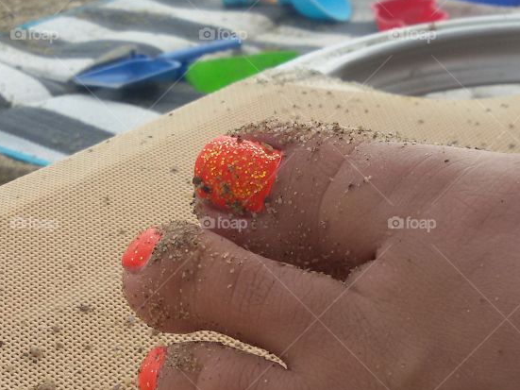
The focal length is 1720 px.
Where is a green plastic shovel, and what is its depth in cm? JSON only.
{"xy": [233, 68], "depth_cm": 201.7}
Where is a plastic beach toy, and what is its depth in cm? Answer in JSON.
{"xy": [148, 66], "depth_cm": 202.7}
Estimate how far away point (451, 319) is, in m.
1.145
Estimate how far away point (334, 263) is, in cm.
120.2
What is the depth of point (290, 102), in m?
1.582
